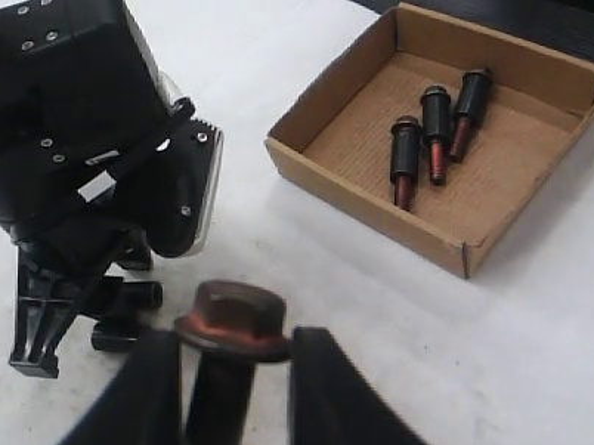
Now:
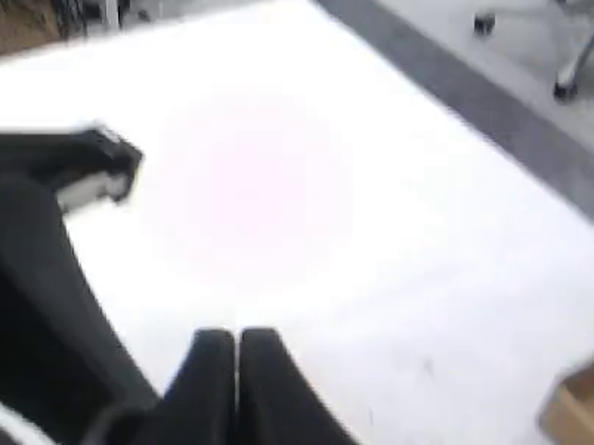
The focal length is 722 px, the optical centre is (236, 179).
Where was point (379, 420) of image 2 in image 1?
hidden
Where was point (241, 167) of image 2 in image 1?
hidden
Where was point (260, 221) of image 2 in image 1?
hidden
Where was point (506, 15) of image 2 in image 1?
out of view
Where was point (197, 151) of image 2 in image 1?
out of view
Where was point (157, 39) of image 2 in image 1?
out of view
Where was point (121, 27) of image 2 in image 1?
out of view
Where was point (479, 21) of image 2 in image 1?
out of view
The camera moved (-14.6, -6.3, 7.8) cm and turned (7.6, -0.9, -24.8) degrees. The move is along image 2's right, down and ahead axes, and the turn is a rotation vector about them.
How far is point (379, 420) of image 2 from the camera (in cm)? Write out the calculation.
Match in image 1: hidden, so can't triangulate
Depth by eye ~ 40.8 cm
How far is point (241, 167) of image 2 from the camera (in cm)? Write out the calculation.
Match in image 1: hidden, so can't triangulate
Depth by eye ~ 57.3 cm
